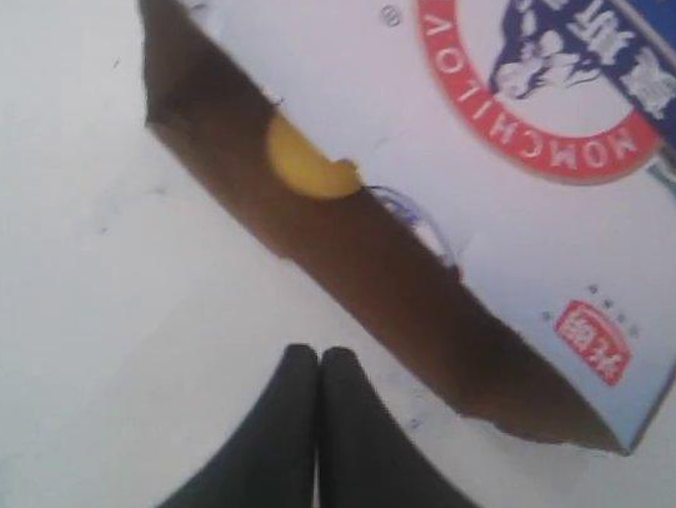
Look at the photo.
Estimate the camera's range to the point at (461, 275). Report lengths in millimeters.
Approximately 210 mm.

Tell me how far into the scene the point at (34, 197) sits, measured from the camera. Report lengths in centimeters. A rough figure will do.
Somewhere near 29 cm.

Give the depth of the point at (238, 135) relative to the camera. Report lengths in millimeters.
Roughly 319 mm.

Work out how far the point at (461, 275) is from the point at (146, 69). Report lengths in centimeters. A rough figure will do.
roughly 16 cm

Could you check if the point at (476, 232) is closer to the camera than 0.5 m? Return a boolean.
true

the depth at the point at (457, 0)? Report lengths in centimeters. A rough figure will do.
22 cm, roughly.

